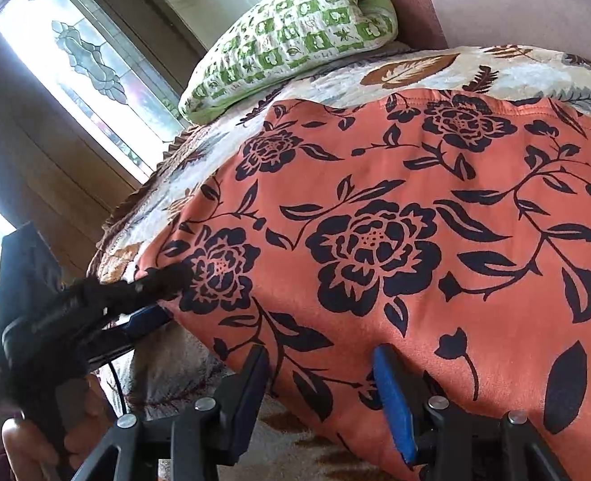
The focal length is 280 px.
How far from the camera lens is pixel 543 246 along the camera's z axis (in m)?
0.090

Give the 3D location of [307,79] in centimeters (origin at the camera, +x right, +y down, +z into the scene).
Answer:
(1.5, -29.2, 43.7)

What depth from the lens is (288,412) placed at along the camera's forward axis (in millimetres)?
123

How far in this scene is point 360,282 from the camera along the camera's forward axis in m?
0.131

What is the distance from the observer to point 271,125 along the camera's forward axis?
28.7 cm

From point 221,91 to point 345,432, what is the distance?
2.034ft

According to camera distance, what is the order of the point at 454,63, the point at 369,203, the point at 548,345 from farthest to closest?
the point at 454,63
the point at 369,203
the point at 548,345

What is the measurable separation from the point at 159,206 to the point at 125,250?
9.2 cm

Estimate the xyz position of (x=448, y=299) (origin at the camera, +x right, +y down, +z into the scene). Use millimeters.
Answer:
(66, 24, 103)

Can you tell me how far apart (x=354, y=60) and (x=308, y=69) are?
8.8cm

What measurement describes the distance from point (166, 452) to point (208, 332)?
3.84 inches

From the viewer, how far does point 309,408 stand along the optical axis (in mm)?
107

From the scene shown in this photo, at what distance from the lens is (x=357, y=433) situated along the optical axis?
0.090 metres

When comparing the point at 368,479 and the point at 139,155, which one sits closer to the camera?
the point at 368,479

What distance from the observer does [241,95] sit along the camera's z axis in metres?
0.532

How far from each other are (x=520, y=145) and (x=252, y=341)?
0.209 meters

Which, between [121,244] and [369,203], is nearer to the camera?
[369,203]

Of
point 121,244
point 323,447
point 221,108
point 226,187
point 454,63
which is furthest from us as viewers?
point 221,108

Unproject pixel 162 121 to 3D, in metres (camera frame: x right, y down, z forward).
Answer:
(-0.524, -0.480, 0.919)

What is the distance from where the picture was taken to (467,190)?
0.133 metres

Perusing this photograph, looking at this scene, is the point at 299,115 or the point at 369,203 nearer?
the point at 369,203

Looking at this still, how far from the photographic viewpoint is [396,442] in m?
0.065

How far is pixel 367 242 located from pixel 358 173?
61mm
